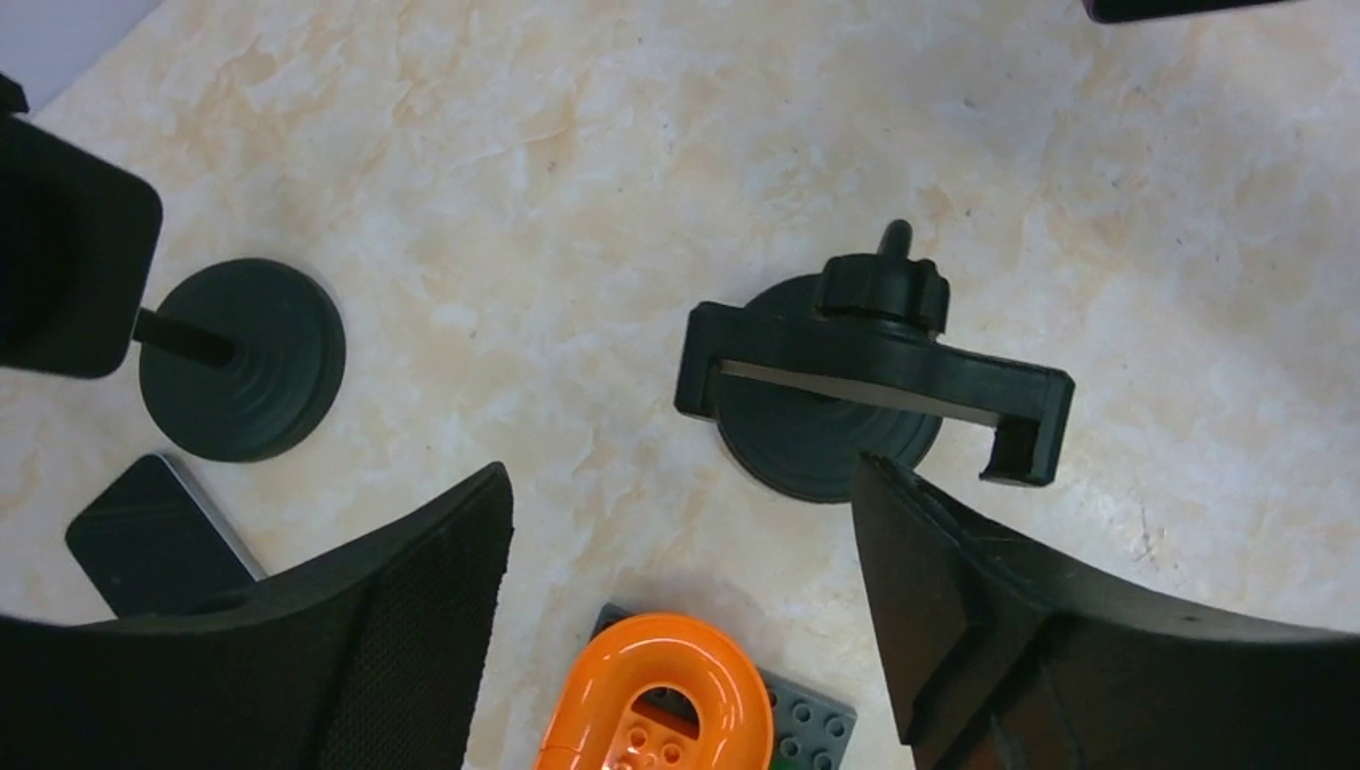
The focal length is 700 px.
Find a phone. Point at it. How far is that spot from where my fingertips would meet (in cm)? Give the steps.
Where the fingertips would meet: pixel (691, 475), depth ≈ 14.9 cm
Phone: pixel (162, 557), depth ≈ 36.0 cm
Ahead = object depth - fingertip depth = 36.0 - 14.9 = 21.1 cm
Right of the fingertips ≈ -27.8 cm
Down from the fingertips ≈ 7.1 cm
Straight-line distance = sqrt(ahead^2 + right^2 + down^2) = sqrt(21.1^2 + (-27.8)^2 + 7.1^2) = 35.6 cm
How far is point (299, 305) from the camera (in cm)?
36.7
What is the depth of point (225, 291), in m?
0.370
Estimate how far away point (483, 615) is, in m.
0.127
